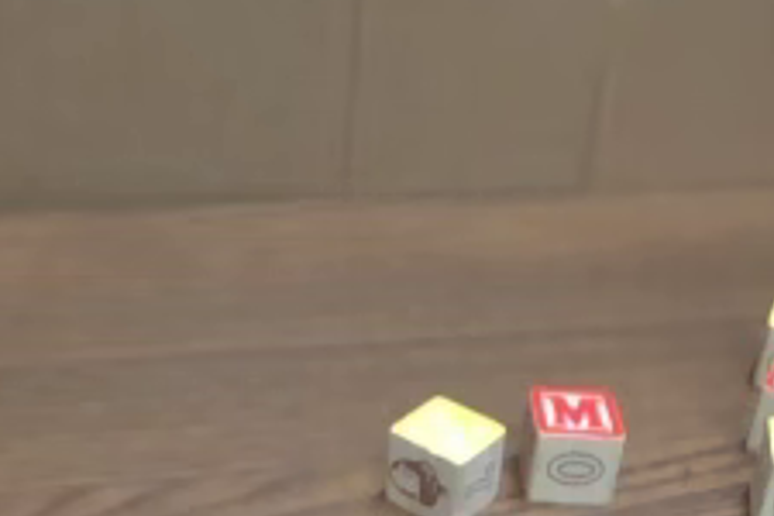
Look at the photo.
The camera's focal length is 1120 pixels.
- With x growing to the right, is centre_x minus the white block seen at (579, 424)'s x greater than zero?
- No.
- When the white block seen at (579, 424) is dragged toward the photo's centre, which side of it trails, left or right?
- Right.
